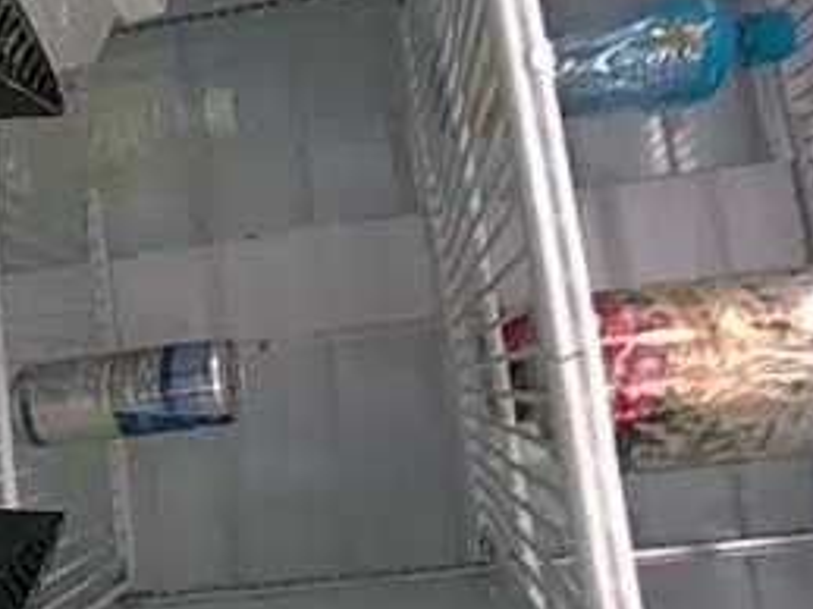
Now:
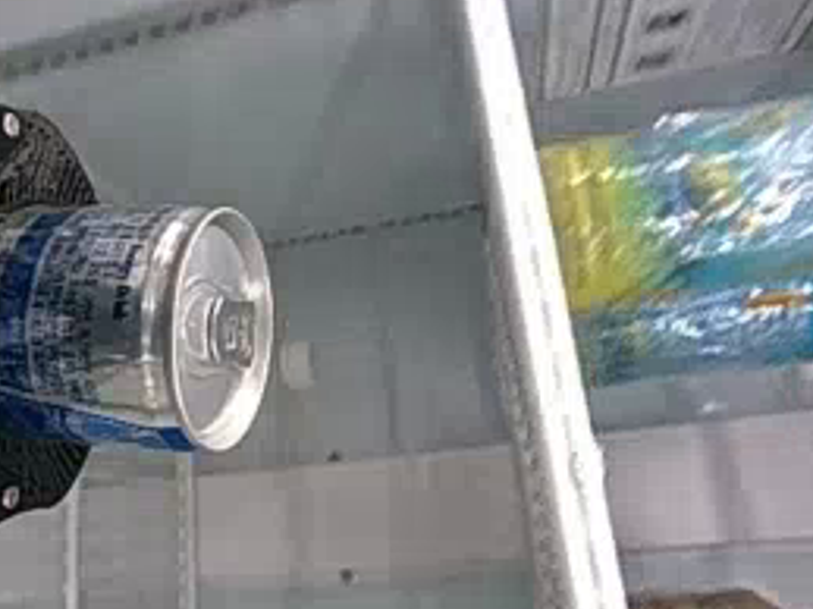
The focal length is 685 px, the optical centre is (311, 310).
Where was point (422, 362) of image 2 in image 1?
[337, 142]
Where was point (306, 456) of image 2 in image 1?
[222, 232]
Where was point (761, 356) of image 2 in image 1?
[658, 91]
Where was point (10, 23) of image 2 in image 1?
out of view
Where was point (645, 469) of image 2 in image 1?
hidden
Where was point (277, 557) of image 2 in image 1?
[200, 330]
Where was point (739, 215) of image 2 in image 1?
out of view
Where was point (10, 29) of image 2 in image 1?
out of view
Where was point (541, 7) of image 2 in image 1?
out of view
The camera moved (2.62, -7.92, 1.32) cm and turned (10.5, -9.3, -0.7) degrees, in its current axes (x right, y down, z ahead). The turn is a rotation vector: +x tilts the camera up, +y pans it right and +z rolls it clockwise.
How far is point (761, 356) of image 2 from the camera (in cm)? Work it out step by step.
Match in image 1: (658, 91)
Lens distortion: small
Without the rotation = (658, 91) rotated by (-10.5, 9.3, 0.7) degrees = (795, 213)
Disparity in y = 213 - 356 = -143 px
Pixels from centre = 213 - 310 = -97 px
Depth = (focal length * move down - pixels from centre * move ahead) / disparity = (685 * (-7.92) - (-97) * 1.32) / (-143) = (-5425.2 - (-128.04)) / (-143) = -5297.16 / (-143) = 37.0 cm
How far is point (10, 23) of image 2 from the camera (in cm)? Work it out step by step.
Match in image 1: out of view, so can't triangulate
Estimated depth: about 33.0 cm
